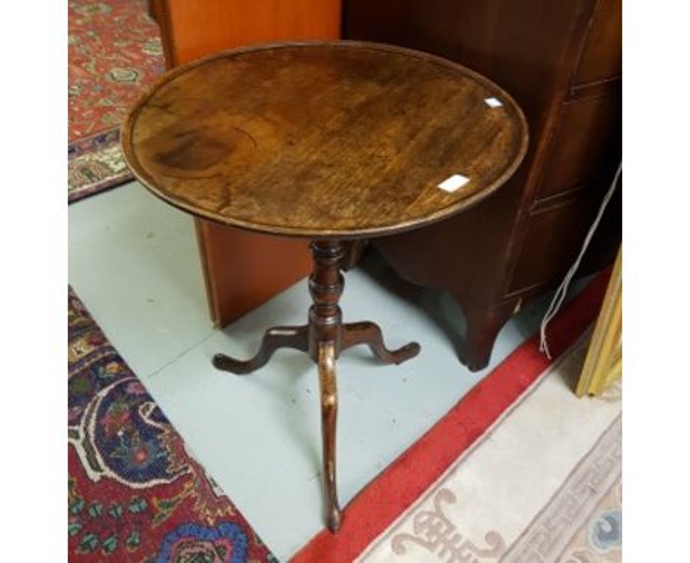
For my lab report, what is the width of the tilt-top table seen at column 322, row 165 (meters)?
=> 0.57 metres
How far is the tilt-top table seen at column 322, row 165 located from the drawer front seen at column 583, row 146 (meters)?
=> 0.51 metres
Could you check which is nearer to the camera, the drawer front seen at column 583, row 146 or the tilt-top table seen at column 322, row 165?
=> The tilt-top table
